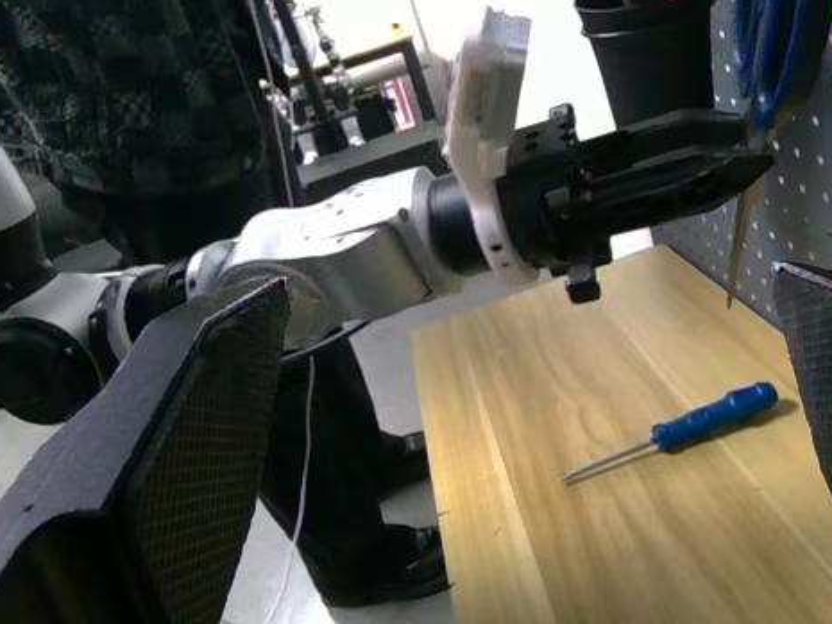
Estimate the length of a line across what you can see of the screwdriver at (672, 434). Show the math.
Physical size: about 15.0 cm
Edges: (565, 482), (775, 390)
Size in pixels = sqrt((775 - 565)^2 + (482 - 390)^2) = 229 px
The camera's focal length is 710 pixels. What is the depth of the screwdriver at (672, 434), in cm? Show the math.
Distance from the camera = focal length * physical size / size in pixels = 710 * 15.0 / 229 = 46.5 cm
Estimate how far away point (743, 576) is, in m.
0.36
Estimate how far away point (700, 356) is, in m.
0.55
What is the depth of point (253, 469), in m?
0.08
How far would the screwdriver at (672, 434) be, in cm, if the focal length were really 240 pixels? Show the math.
Distance from the camera = focal length * physical size / size in pixels = 240 * 15.0 / 229 = 15.7 cm
